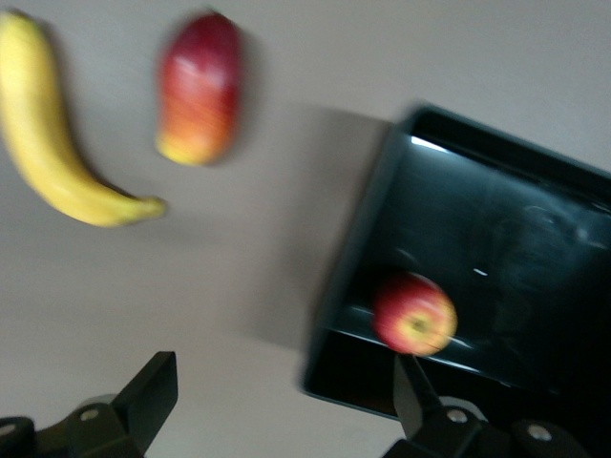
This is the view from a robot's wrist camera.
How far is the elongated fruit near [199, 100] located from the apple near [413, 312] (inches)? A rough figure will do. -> 10 inches
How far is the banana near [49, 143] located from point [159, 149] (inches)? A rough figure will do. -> 4 inches
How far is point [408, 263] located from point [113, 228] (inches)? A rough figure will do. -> 12 inches
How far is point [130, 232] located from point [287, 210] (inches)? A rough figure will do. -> 6 inches
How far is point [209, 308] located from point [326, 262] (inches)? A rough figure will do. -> 5 inches
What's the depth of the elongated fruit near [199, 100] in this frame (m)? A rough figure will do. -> 0.28 meters
